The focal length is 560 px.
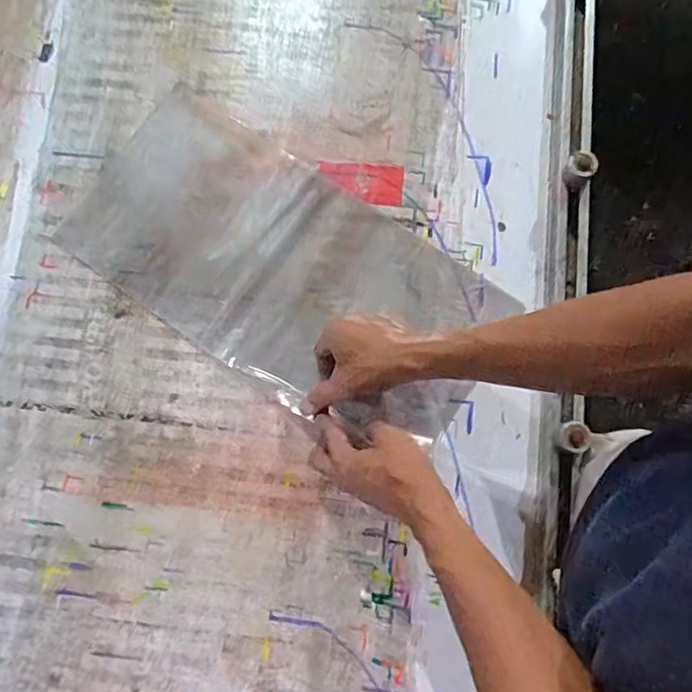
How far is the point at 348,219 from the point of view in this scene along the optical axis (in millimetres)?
645

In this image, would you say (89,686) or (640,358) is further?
(89,686)

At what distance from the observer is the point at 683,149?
1384 millimetres

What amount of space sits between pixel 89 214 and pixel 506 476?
55.8cm

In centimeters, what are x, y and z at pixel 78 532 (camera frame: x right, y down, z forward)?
(-28.0, 19.5, 58.4)

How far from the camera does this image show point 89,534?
0.583 meters

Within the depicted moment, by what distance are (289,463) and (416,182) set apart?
356mm

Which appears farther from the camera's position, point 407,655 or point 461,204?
point 461,204

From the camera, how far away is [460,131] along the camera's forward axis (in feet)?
2.196

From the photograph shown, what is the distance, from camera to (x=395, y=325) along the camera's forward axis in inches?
21.37

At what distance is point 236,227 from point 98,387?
237 millimetres

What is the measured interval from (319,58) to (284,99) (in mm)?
73

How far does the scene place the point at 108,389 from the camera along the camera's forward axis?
0.613 metres

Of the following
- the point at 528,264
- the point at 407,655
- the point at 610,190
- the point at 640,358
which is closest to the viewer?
the point at 640,358

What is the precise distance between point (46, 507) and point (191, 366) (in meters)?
0.209

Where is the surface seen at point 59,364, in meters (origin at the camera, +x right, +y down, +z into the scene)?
(-0.318, 0.021, 0.618)

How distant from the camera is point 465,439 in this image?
600 millimetres

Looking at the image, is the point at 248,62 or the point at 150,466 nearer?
the point at 150,466

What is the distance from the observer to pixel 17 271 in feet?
2.100

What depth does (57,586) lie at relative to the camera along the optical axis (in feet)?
1.884

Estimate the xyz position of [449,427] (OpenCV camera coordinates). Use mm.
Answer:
(113, 89, 603)

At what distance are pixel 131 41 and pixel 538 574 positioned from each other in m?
0.772

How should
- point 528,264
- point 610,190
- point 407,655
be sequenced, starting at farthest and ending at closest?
point 610,190, point 528,264, point 407,655
